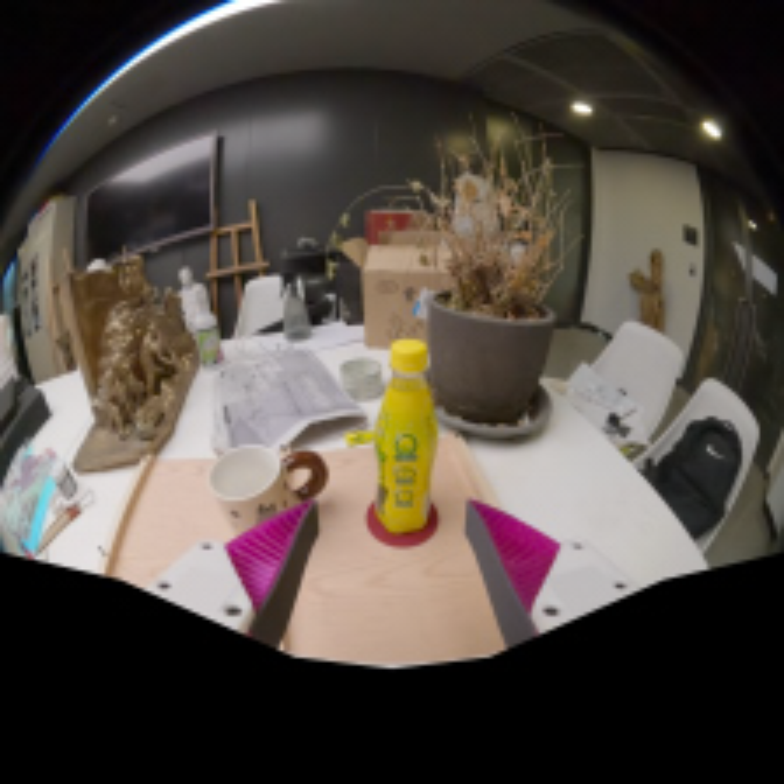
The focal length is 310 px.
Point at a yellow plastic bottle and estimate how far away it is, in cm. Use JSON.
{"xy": [407, 428], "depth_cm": 26.4}
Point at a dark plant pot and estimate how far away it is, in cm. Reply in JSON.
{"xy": [484, 369], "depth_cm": 45.3}
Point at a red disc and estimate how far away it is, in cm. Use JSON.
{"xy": [397, 540], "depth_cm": 33.2}
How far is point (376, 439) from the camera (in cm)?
28.9
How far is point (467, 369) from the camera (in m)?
0.465
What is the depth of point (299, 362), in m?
0.721
